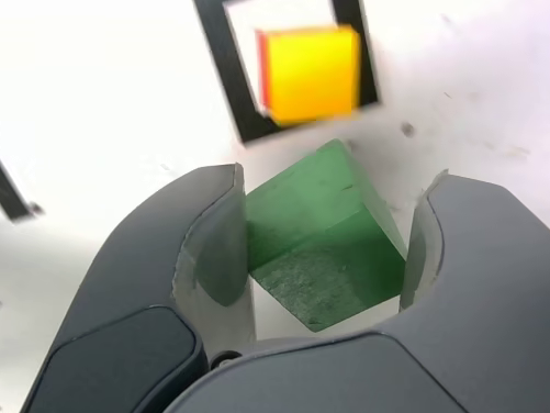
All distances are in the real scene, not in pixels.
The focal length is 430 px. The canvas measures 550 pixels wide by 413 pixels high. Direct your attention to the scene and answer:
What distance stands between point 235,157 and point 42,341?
0.804 feet

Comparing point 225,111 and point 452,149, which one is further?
point 452,149

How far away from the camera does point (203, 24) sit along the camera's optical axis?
0.263 meters

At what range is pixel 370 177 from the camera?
313mm

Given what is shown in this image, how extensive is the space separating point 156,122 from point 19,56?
9.6cm

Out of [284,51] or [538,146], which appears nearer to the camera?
[284,51]

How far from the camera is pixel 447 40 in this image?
0.905ft

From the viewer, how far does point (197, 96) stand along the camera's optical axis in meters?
0.282

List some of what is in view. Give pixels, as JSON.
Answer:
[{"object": "green block", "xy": [325, 242]}]

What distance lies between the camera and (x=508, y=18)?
0.272 meters

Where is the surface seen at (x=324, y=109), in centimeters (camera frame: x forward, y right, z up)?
(22.6, 2.5, 5.0)

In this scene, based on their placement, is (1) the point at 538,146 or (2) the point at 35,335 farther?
(2) the point at 35,335

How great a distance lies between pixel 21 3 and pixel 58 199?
5.21 inches

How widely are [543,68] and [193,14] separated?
0.225 meters

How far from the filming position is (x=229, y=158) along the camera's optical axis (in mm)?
301

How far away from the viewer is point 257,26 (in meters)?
0.266

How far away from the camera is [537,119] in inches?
11.84

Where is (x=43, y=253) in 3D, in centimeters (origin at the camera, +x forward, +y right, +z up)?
(32.7, -18.4, -3.7)
